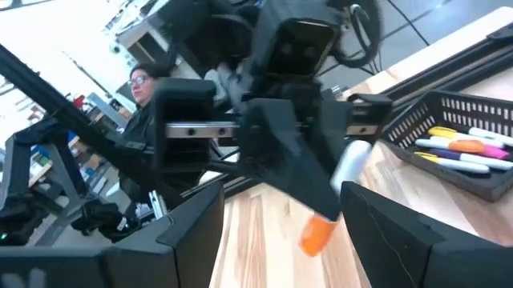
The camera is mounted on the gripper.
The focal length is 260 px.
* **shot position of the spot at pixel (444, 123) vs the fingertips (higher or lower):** higher
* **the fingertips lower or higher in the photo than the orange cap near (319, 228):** higher
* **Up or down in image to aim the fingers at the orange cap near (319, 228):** down
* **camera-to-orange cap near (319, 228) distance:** 145 millimeters
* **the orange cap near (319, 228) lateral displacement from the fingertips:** right: 24 millimeters
